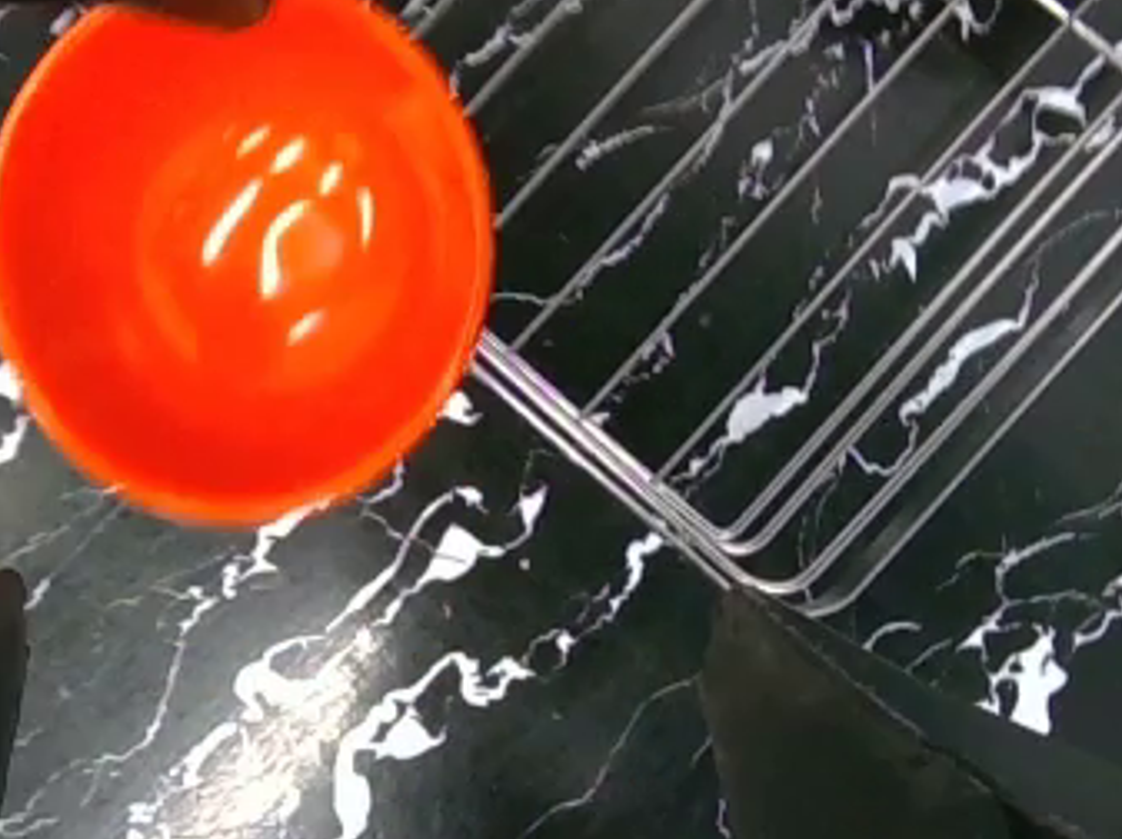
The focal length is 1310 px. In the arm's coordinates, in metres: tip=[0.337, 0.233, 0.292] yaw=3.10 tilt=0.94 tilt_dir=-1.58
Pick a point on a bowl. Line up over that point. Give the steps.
Bowl: pixel (234, 224)
Going straight down, the gripper lands at: (400, 557)
Offset right in the picture ≈ -0.034 m
Offset up in the picture ≈ 0.078 m
Picture right, in the arm's axes = (cos(yaw), sin(yaw)) = (cos(3.10), sin(3.10)) = (-0.999, 0.042)
Picture up, in the arm's axes = (-sin(yaw), cos(yaw)) = (-0.042, -0.999)
Move = offset right × picture right + offset up × picture up = -0.034 × (-0.999, 0.042) + 0.078 × (-0.042, -0.999) = (0.031, -0.079) m
Goal = tip + move = (0.337, 0.233) + (0.031, -0.079) = (0.368, 0.154) m
Distance to move = √(0.031² + (-0.079)²) = 0.085 m
Lined up to begin with (within 0.02 m)? 0.085 ≥ 0.02, so no
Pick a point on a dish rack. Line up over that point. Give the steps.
Dish rack: pixel (877, 141)
Going straight down, the gripper lands at: (400, 557)
Offset right in the picture ≈ 0.157 m
Offset up in the picture ≈ 0.136 m
Picture right, in the arm's axes = (cos(yaw), sin(yaw)) = (cos(3.10), sin(3.10)) = (-0.999, 0.042)
Picture up, in the arm's axes = (-sin(yaw), cos(yaw)) = (-0.042, -0.999)
Move = offset right × picture right + offset up × picture up = 0.157 × (-0.999, 0.042) + 0.136 × (-0.042, -0.999) = (-0.163, -0.129) m
Goal = tip + move = (0.337, 0.233) + (-0.163, -0.129) = (0.174, 0.104) m
Distance to move = √((-0.163)² + (-0.129)²) = 0.208 m
Lined up to begin with (within 0.02 m)? 0.208 ≥ 0.02, so no
